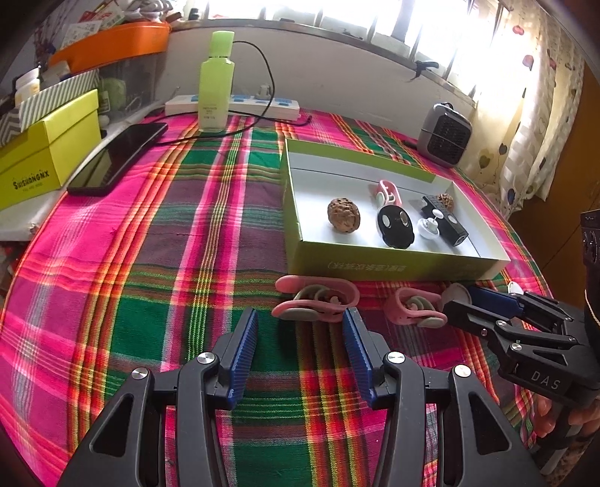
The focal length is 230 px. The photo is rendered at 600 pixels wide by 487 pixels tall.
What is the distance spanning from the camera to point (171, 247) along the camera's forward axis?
14.6cm

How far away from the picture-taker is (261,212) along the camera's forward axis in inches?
7.33

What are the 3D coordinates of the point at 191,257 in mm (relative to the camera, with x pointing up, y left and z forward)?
(-2, 74, 145)

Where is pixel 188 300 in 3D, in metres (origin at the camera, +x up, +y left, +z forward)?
(-0.027, 0.067, 0.125)

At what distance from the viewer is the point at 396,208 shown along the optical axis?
189mm

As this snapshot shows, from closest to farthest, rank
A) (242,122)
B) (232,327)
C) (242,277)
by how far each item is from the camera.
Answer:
1. (232,327)
2. (242,277)
3. (242,122)

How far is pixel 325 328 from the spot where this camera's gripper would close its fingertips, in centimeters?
1.8

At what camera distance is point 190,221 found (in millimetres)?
165

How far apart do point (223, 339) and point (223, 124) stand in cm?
30.5

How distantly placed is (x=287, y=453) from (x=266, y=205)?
0.18 m

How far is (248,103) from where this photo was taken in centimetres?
33.5

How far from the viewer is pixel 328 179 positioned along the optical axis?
0.24m

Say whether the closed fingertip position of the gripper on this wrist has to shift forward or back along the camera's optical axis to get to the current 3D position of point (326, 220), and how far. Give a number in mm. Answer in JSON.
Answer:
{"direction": "forward", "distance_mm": 64}

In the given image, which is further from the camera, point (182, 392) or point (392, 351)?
point (392, 351)

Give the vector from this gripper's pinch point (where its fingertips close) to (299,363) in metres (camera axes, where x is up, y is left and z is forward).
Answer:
(-0.024, 0.000, -0.014)

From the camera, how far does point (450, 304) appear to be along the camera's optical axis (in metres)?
0.14

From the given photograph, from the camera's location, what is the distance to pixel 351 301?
5.26 inches

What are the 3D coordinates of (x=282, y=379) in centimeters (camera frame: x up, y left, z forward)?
(-6.5, 0.9, 10.9)

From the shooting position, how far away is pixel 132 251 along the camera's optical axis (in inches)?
5.32

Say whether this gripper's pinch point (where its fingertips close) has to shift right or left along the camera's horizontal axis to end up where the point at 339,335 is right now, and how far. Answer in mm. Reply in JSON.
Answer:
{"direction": "right", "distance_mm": 24}

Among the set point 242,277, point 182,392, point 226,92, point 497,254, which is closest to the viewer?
point 182,392

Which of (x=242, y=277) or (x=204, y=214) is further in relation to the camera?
(x=204, y=214)

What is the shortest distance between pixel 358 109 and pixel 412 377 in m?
0.66

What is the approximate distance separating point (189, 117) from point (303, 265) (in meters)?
0.37

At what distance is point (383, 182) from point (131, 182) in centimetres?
26.6

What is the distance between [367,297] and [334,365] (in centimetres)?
5.4

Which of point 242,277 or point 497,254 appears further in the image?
point 497,254
